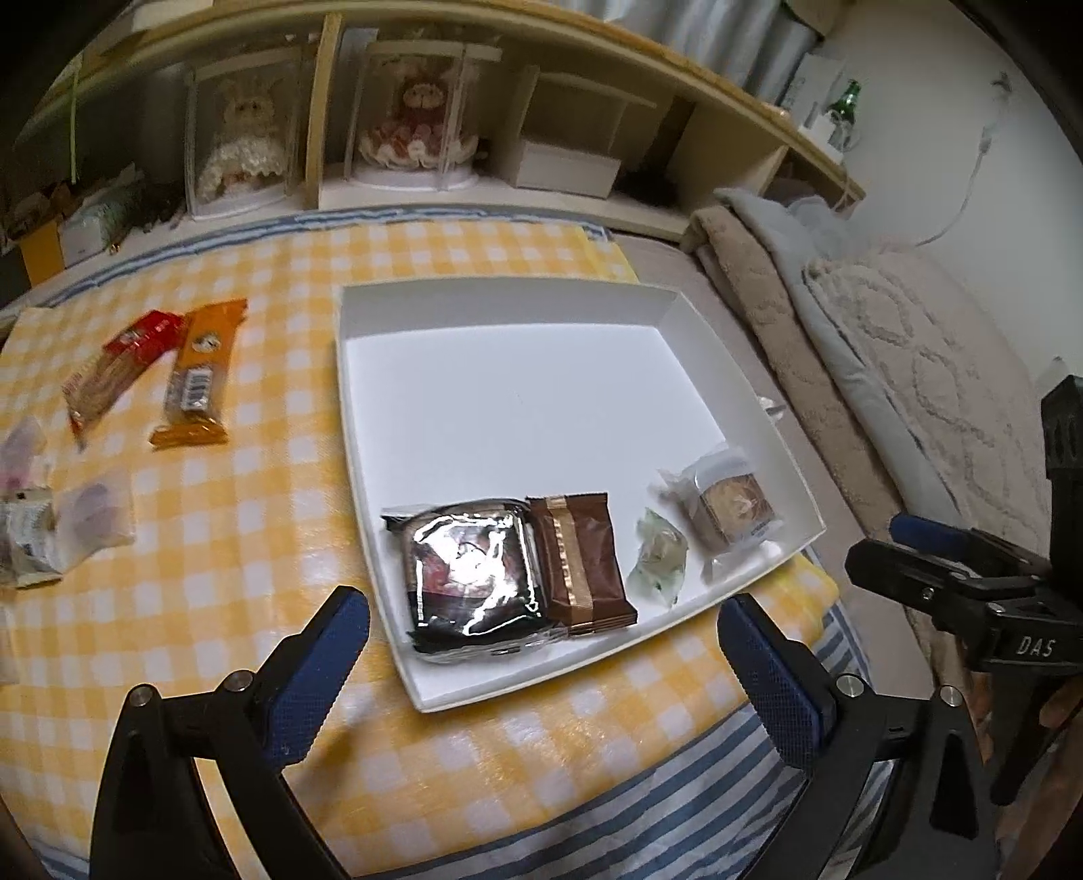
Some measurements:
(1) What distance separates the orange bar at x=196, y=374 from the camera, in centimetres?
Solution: It's 20.0 centimetres away.
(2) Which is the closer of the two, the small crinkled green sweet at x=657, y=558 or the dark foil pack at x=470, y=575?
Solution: The dark foil pack is in front.
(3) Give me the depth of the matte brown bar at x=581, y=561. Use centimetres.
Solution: Depth: 24.2 centimetres.
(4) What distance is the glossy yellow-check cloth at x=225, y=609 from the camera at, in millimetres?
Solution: Close to 171 millimetres.
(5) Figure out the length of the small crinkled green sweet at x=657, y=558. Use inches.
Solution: My estimate is 2.1 inches.
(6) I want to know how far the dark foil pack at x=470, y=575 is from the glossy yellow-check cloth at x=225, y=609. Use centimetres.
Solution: roughly 13.7 centimetres
